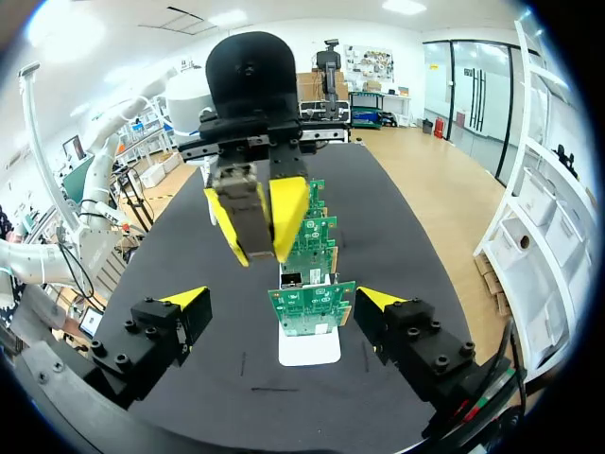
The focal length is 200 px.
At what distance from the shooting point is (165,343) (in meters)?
0.051

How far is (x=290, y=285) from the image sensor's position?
0.449 feet

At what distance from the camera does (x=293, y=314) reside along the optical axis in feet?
0.541

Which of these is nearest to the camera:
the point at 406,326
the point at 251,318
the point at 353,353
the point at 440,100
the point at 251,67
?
the point at 406,326

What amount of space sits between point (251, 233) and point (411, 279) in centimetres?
30.4

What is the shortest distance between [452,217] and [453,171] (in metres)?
1.114

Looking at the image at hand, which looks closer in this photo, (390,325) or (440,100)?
(390,325)

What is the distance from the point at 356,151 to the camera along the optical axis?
2.222ft

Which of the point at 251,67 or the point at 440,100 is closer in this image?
the point at 251,67

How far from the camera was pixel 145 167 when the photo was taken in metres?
3.244

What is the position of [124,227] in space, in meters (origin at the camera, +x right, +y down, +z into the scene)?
(-0.609, 0.024, 0.547)

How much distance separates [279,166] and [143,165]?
4.804 metres

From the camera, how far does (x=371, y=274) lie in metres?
0.298

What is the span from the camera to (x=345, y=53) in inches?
108.15

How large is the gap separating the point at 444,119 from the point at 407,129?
3.288 feet

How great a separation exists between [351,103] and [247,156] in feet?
13.231

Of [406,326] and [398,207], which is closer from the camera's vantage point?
[406,326]

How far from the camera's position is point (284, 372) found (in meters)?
0.199

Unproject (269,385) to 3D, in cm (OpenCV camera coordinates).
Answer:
(-2.5, 20.4, 18.5)

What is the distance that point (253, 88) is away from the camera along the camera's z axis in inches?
4.80

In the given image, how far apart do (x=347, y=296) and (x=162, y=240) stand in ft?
1.427

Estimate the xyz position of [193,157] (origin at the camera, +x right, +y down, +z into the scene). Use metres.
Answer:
(-0.081, -0.053, 0.147)

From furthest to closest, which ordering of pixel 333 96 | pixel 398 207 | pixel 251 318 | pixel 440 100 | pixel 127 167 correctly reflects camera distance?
pixel 440 100, pixel 333 96, pixel 127 167, pixel 398 207, pixel 251 318
